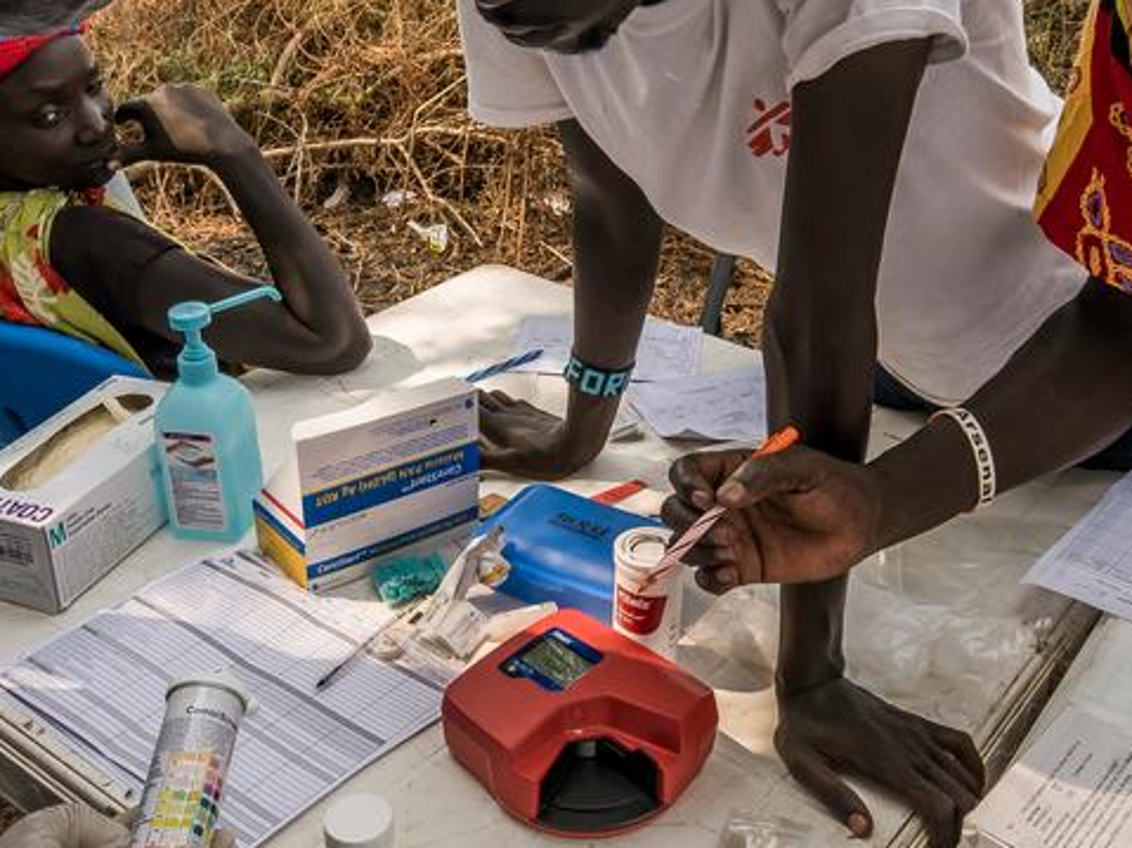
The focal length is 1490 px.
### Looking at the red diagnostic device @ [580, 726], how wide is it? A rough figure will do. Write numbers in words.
Eleven centimetres.

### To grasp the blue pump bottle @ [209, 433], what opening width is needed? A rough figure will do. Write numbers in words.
Seven centimetres.

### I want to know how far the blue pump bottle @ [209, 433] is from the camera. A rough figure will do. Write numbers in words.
Ninety-eight centimetres.

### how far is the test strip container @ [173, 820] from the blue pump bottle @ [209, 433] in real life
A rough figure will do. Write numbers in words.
Thirty-seven centimetres.

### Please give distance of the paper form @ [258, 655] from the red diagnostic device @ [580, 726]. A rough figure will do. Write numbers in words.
Twenty-two centimetres.

